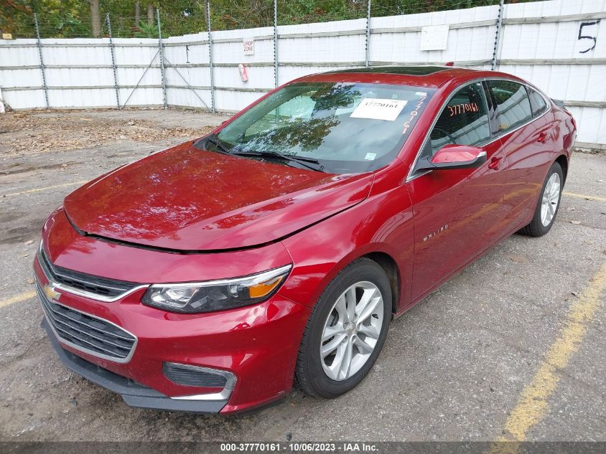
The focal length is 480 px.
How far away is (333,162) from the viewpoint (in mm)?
2848

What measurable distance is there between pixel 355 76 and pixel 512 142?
1343mm

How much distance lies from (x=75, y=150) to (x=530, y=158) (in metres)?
8.75

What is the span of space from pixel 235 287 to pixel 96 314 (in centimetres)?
61

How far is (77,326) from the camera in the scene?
7.13ft

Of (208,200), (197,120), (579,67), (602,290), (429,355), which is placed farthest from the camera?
(197,120)

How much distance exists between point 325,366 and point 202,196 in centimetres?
109

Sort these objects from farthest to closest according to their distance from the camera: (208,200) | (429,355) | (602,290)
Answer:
(602,290) → (429,355) → (208,200)

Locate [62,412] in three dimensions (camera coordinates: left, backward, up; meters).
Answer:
(1.24, -2.45, -0.96)

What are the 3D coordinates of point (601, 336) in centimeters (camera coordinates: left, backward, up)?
(-197, -314, -73)

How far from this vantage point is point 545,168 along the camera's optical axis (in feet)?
14.2

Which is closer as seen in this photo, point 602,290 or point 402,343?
point 402,343

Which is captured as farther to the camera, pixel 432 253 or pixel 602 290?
pixel 602 290

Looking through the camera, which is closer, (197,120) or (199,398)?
(199,398)

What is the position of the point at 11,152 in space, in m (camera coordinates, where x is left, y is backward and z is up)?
(5.90, -9.62, 1.51)

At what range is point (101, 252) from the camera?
7.01 ft

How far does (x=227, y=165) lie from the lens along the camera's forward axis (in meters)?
3.00

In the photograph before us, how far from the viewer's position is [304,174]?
2.72 meters

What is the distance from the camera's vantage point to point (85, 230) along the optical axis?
2320 millimetres

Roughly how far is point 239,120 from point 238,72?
480 inches

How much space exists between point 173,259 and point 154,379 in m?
0.52

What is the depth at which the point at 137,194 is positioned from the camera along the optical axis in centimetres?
262

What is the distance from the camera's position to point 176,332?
1.94m
